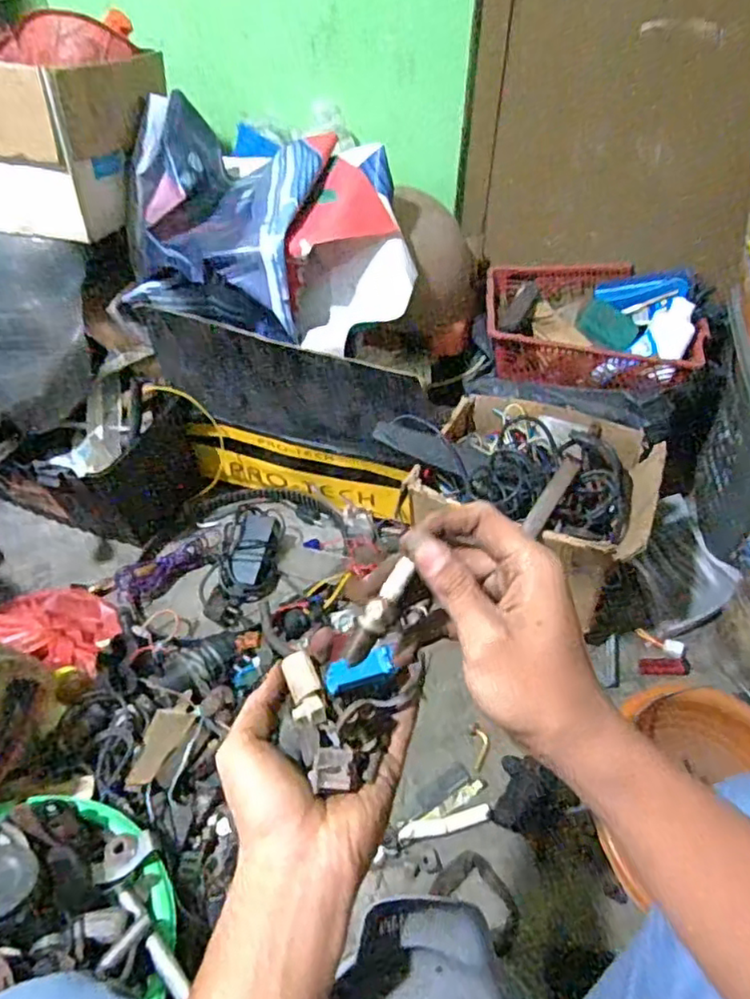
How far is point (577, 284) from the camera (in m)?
1.01
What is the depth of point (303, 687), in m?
0.37
